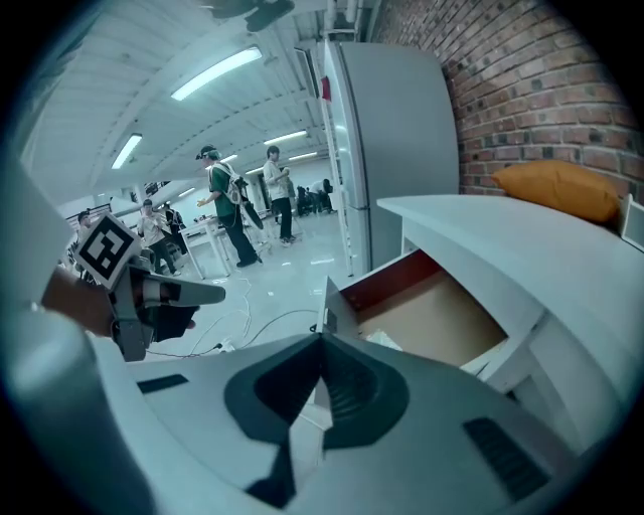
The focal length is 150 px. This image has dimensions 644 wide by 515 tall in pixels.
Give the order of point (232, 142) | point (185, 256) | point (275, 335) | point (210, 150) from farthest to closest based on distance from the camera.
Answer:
1. point (185, 256)
2. point (232, 142)
3. point (210, 150)
4. point (275, 335)

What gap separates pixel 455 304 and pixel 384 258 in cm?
47.1

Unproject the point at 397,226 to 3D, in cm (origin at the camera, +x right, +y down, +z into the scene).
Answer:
(34.1, -15.5, 65.4)

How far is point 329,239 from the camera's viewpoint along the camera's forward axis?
2.422 metres

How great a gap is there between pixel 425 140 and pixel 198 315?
2089 millimetres

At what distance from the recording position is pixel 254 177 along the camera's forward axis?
4.105 metres

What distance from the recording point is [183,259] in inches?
130.74

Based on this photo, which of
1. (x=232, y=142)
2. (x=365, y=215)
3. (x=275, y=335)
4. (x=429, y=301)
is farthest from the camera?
(x=232, y=142)

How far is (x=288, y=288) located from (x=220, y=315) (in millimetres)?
674

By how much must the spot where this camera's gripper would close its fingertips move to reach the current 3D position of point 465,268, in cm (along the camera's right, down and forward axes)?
(18.0, -4.3, 4.0)

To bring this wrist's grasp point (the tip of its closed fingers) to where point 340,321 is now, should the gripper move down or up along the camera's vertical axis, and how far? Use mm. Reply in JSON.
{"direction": "down", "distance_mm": 80}

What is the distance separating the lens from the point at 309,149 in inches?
160.18

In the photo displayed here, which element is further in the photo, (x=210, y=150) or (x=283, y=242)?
(x=283, y=242)

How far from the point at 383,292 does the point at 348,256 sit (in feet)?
3.109

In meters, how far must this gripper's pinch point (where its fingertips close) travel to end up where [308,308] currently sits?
1.064

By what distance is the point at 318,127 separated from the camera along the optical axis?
359.8 centimetres

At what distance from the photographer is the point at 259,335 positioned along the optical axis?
94.0 centimetres

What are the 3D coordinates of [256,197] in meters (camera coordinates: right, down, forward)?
(-2.073, -1.899, 4.173)

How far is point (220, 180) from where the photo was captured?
144.7 cm

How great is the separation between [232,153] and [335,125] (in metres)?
4.509

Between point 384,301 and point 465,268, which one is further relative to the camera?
point 384,301

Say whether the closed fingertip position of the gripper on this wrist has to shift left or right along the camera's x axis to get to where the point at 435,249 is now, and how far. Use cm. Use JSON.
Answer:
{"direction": "right", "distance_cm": 18.7}

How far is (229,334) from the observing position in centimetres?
95.9

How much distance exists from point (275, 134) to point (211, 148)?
286.1 cm

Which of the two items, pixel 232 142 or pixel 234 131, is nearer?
pixel 234 131

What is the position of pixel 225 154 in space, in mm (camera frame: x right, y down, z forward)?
(-2860, -3076, 3409)

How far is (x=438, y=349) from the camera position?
22.7cm
